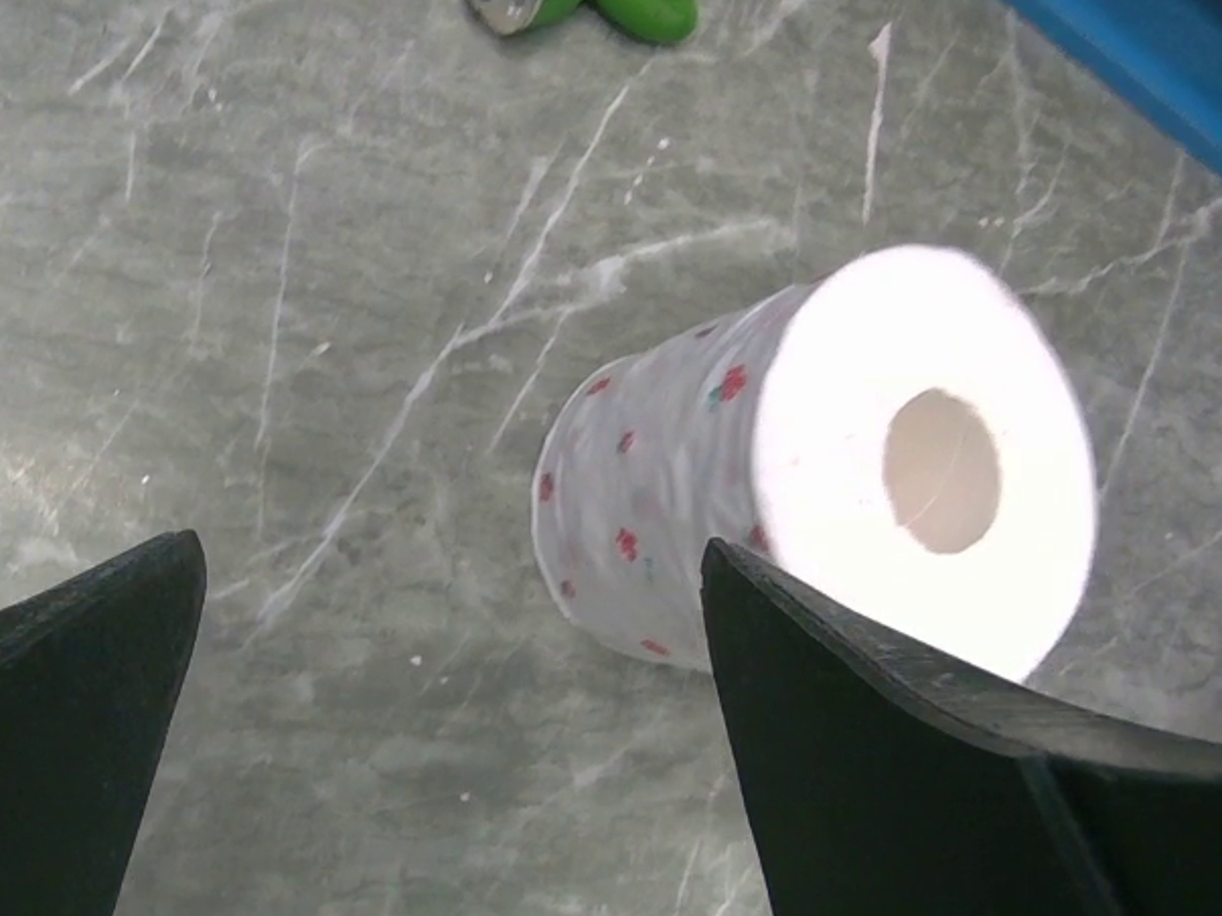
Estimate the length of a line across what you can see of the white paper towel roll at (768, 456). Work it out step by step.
Physical size ≈ 15.0 cm
Opposite edges: (543, 449), (1094, 467)
Size in pixels = √((1094 − 543)² + (467 − 449)²) = 551 px
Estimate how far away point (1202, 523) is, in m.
0.431
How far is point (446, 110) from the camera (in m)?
0.295
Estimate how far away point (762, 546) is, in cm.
18.5
